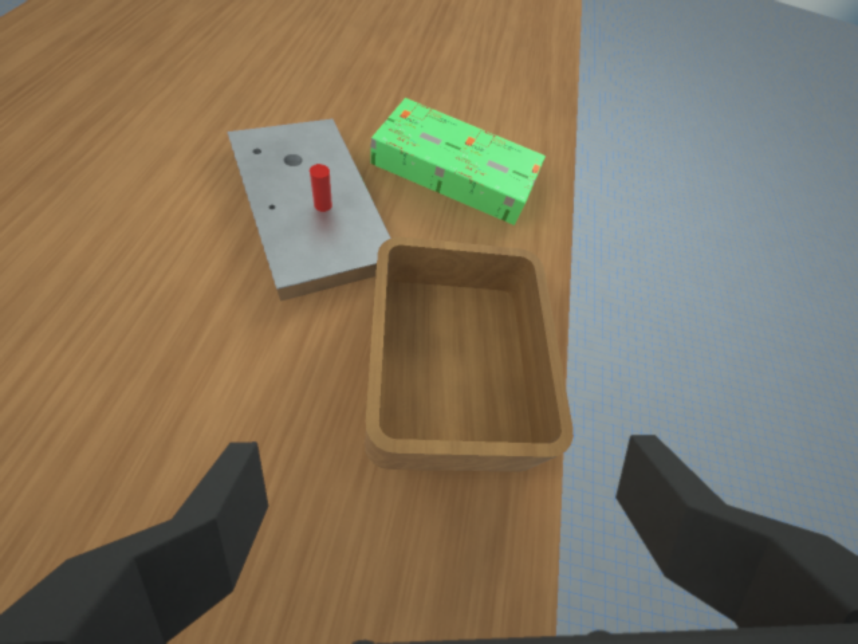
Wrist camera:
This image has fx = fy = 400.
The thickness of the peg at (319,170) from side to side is 0.014 m.
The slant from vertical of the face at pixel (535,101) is 90 deg.
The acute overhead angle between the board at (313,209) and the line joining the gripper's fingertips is 68 deg.
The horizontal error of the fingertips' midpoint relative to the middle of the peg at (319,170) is 0.215 m.
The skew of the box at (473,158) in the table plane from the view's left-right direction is 23 deg.
